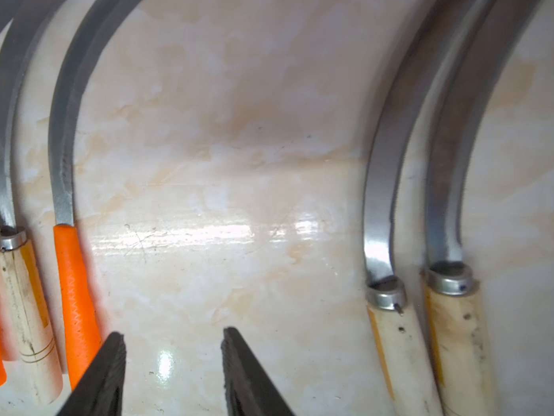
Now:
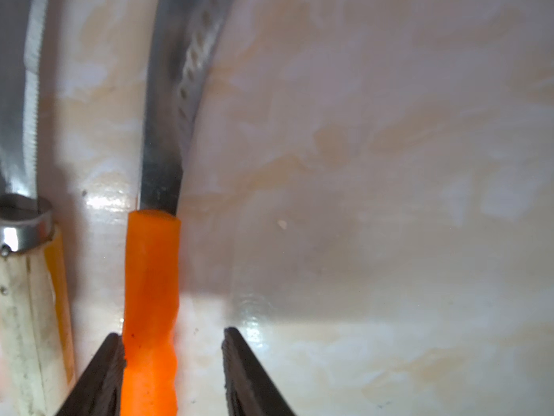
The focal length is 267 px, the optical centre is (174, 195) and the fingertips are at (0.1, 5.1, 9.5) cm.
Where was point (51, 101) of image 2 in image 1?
[19, 184]
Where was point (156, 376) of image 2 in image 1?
[79, 311]
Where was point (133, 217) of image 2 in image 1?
[57, 231]
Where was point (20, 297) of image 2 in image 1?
[11, 272]
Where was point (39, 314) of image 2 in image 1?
[21, 281]
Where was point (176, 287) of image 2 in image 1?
[83, 263]
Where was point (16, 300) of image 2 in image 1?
[9, 273]
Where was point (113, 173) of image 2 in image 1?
[50, 212]
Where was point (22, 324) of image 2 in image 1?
[13, 286]
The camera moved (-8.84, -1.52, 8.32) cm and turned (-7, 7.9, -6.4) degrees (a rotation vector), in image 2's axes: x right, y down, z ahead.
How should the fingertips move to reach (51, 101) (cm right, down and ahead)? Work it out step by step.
In image 1: (19, 184)
Lens distortion: small
Corrected for the turn = (19, 184) rotated by (7, -7.9, 6.4) degrees = (-34, 127)
Parallax in x = -34 - 51 = -85 px
Pixels from centre = -34 - 174 = -208 px
Depth = (focal length · move right - pixels from centre · move ahead) / parallax = (267 · (-8.84) - (-208) · 8.32) / (-85) = (-2360.28 - (-1730.56)) / (-85) = -629.72 / (-85) = 7.4 cm
Right of the camera ≈ -3.4 cm
Down from the camera ≈ -2.4 cm
From the fingertips = (right, down, depth) - fingertips = (-3.4, -2.4, 7.4) - (0.1, 5.1, 9.5) = (-3.5, -7.5, -2.1) cm
Is that point where the fingertips would close? no
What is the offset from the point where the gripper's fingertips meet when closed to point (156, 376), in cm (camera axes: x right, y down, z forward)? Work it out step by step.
In image 1: (79, 311)
Lens distortion: small
Corrected for the turn = (79, 311) rotated by (7, -7.9, 6.4) degrees = (29, 267)
Parallax in x = 29 - 156 = -127 px
Pixels from centre = 29 - 174 = -145 px
Depth = (focal length · move right - pixels from centre · move ahead) / parallax = (267 · (-8.84) - (-145) · 8.32) / (-127) = (-2360.28 - (-1206.4)) / (-127) = -1153.88 / (-127) = 9.1 cm
Right of the camera ≈ -0.6 cm
Down from the camera ≈ 5.7 cm
From the fingertips = (right, down, depth) - fingertips = (-0.6, 5.7, 9.1) - (0.1, 5.1, 9.5) = (-0.7, 0.6, -0.4) cm
Is that point where the fingertips would close? yes
